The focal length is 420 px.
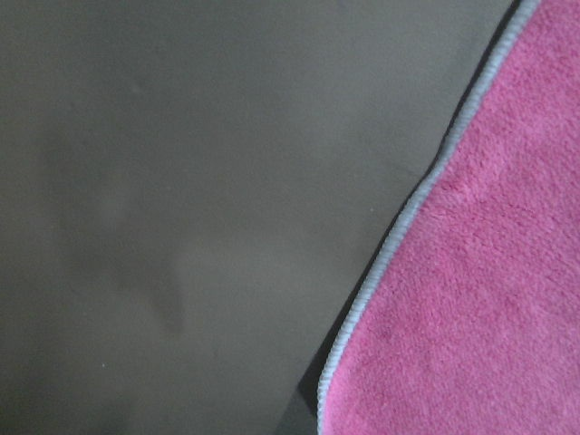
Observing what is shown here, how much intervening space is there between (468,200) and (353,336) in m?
0.08

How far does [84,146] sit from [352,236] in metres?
0.12

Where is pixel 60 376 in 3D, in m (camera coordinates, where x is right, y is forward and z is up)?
(-0.108, 0.197, -0.074)

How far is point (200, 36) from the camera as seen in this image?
17.8 cm

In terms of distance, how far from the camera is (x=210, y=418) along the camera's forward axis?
20.0 cm

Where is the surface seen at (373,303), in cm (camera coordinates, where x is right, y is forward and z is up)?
(3.7, 18.9, -3.7)

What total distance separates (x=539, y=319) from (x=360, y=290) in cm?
8.2

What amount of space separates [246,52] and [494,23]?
10.5 centimetres

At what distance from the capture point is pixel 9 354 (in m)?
0.20

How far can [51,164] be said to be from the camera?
7.28 inches

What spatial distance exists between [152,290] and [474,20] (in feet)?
0.60

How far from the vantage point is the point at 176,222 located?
188 millimetres

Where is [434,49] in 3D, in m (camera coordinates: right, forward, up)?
(0.061, 0.178, 0.072)

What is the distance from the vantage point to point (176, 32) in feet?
0.58

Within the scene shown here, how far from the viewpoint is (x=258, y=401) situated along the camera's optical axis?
0.20m

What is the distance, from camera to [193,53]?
179mm

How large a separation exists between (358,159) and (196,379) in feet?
0.41

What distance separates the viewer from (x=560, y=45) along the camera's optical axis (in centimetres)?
17.4
